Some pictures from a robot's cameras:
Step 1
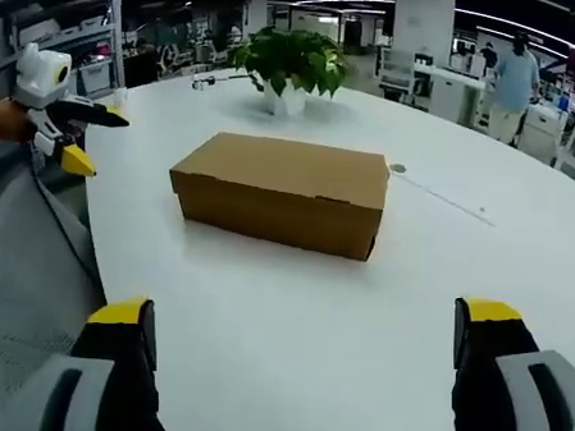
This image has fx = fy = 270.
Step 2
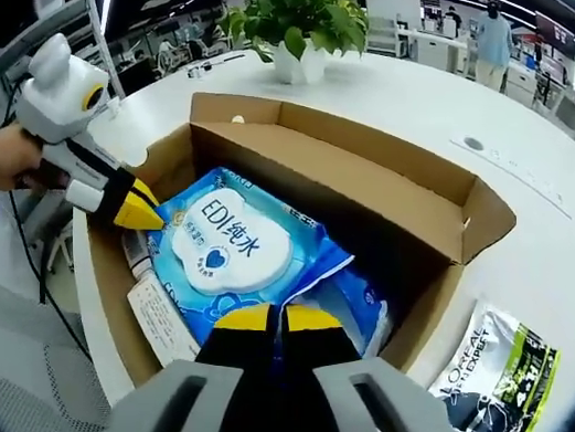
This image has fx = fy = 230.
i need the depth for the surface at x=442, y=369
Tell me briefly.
Estimated at 12 cm.
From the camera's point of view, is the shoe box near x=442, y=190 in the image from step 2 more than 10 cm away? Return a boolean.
true
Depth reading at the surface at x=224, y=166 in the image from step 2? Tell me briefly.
23 cm from the camera.
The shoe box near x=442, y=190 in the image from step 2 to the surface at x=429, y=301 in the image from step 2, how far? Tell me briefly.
It's about 17 cm.
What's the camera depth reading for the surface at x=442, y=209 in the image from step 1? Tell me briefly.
The depth is 44 cm.
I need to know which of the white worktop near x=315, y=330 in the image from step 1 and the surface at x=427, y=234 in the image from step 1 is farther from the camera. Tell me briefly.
The surface at x=427, y=234 in the image from step 1 is further.
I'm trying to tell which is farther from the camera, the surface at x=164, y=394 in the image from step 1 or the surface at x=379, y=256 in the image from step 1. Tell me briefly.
The surface at x=379, y=256 in the image from step 1 is more distant.
